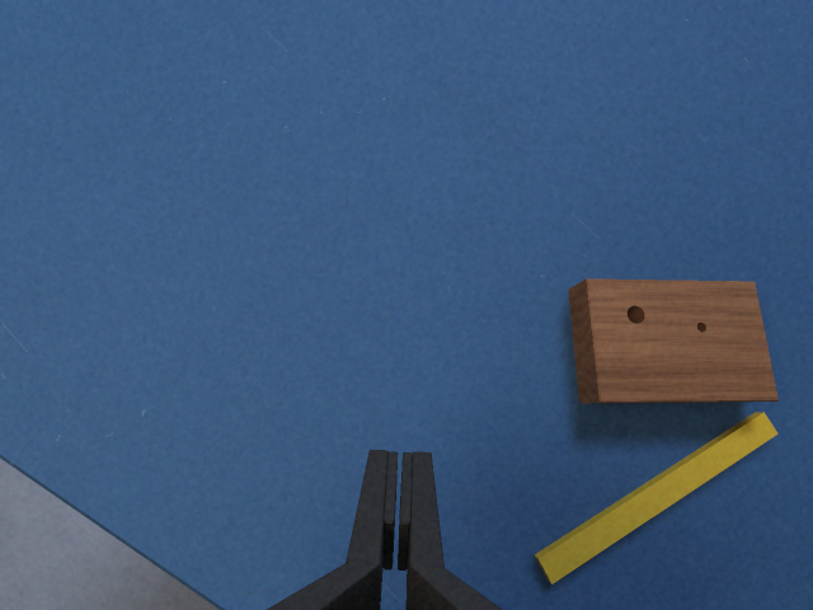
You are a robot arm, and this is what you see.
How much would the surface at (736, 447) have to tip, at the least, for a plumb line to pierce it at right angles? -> Roughly 0°.
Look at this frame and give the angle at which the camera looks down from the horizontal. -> Roughly 76°.
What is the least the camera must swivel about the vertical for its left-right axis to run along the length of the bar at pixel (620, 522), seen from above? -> Roughly 28°.
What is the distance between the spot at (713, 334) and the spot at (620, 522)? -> Roughly 8 centimetres.
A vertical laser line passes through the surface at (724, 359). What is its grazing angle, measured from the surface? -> Roughly 90°.
